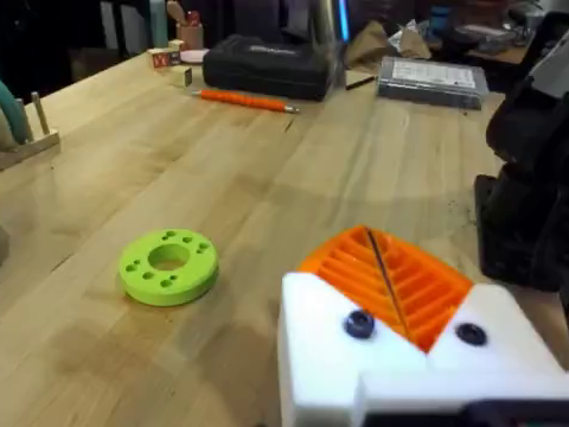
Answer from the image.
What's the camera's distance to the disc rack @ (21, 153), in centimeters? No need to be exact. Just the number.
55
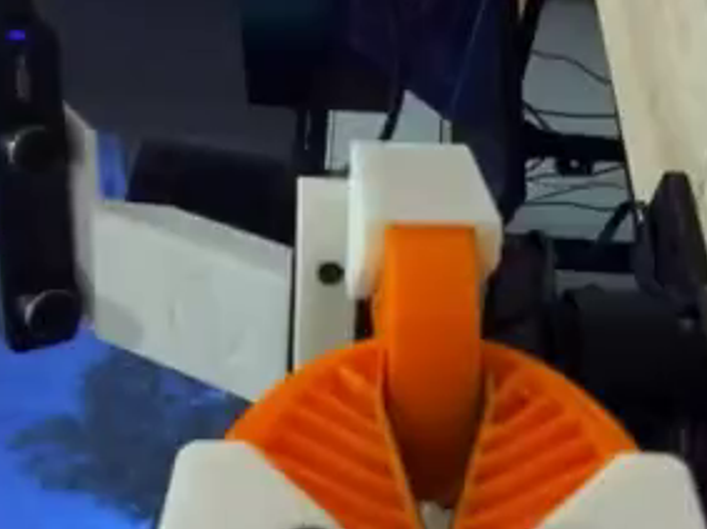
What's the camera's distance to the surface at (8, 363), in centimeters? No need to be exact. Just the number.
265
